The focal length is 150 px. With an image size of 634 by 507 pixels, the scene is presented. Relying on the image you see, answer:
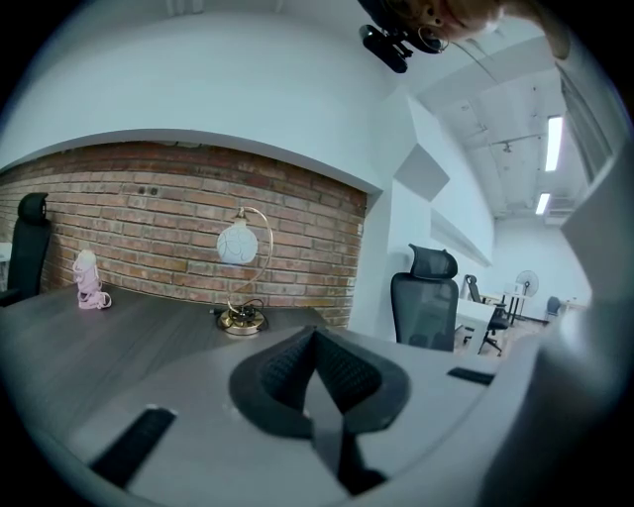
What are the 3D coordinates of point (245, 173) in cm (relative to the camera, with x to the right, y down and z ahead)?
(-31.4, -35.0, 57.5)

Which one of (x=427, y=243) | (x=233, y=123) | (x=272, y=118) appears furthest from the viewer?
(x=427, y=243)

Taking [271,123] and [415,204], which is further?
[415,204]

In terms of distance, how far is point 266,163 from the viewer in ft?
1.995

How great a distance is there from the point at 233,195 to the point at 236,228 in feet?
0.784

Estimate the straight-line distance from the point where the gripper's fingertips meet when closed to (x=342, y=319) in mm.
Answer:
799

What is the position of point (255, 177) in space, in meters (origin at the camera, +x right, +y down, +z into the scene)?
(-0.273, -0.335, 0.593)

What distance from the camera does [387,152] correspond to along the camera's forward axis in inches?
27.25

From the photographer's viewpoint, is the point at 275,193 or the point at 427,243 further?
the point at 427,243

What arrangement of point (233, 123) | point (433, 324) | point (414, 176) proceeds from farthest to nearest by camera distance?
1. point (414, 176)
2. point (433, 324)
3. point (233, 123)

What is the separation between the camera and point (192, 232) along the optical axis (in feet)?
1.658

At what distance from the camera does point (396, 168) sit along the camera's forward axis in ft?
2.108

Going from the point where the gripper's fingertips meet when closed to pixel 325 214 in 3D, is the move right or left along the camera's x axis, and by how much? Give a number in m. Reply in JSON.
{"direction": "right", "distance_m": 0.035}

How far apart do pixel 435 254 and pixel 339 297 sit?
0.556m

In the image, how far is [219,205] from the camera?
1.782 feet

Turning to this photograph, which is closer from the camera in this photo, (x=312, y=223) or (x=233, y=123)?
(x=233, y=123)

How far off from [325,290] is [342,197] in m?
0.508

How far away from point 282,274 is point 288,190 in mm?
392

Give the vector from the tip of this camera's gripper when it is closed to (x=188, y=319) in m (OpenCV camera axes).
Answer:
(-0.434, 0.167, 0.273)

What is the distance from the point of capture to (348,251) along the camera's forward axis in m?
0.811

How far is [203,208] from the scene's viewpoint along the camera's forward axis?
20.37 inches

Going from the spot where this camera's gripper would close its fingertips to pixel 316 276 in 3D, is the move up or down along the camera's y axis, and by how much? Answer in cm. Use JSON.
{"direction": "down", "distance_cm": 6.4}

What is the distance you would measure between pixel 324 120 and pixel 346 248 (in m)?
0.653

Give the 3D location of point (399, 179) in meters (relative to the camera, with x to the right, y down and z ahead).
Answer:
(0.440, -0.392, 0.689)

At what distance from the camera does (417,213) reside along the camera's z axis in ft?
2.501

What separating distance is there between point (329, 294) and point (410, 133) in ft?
3.072

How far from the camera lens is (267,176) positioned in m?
0.616
